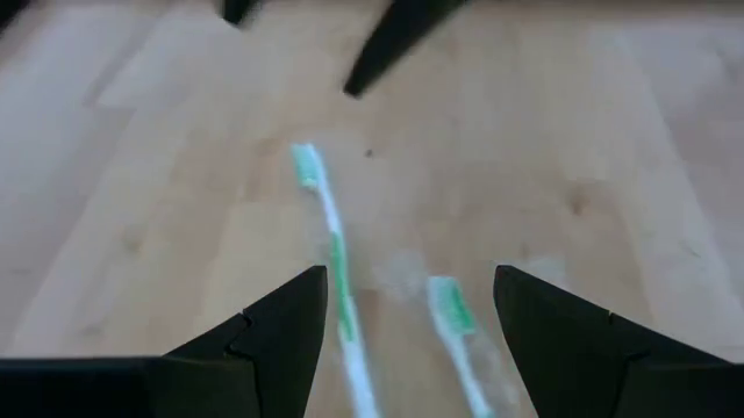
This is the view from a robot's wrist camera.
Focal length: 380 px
1. Estimate the sideways and vertical offset of the toothbrush at (308, 161) from the gripper's line of sight. Report lengths in mm.
left: 54 millimeters, then up: 3 millimeters
2. How much more forward travel do the fingers need to be level with the toothbrush at (308, 161) in mm?
143 millimeters
